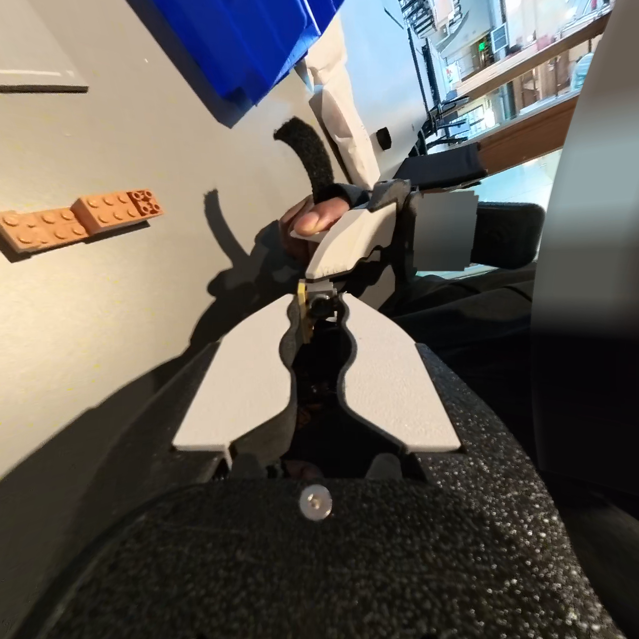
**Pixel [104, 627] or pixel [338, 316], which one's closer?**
pixel [104, 627]

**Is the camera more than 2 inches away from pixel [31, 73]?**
yes

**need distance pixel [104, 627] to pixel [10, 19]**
9.9 inches

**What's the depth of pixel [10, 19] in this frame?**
5.3 inches

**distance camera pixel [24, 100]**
5.4 inches

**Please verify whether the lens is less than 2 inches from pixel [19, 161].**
no

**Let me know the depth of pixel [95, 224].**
5.5 inches

